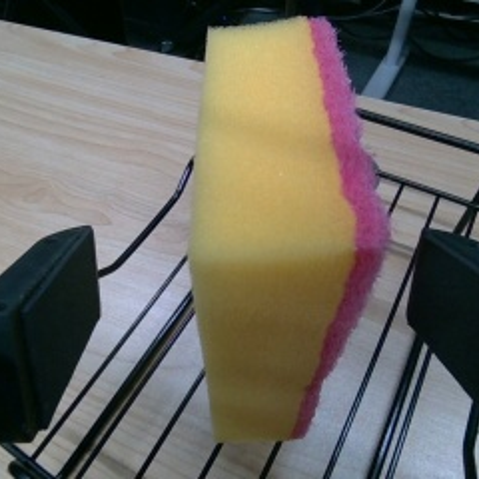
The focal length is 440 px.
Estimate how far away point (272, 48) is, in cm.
9.7
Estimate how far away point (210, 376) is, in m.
0.097
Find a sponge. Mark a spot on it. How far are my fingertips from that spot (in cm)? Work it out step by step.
Where the fingertips would meet: pixel (253, 264), depth ≈ 11.2 cm
Sponge: pixel (288, 216), depth ≈ 6.6 cm
Ahead = object depth - fingertip depth = 6.6 - 11.2 = -4.6 cm
Right of the fingertips ≈ 0.2 cm
Down from the fingertips ≈ -1.0 cm
Straight-line distance = sqrt(ahead^2 + right^2 + down^2) = sqrt((-4.6)^2 + 0.2^2 + (-1.0)^2) = 4.7 cm
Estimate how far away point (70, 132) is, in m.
0.315
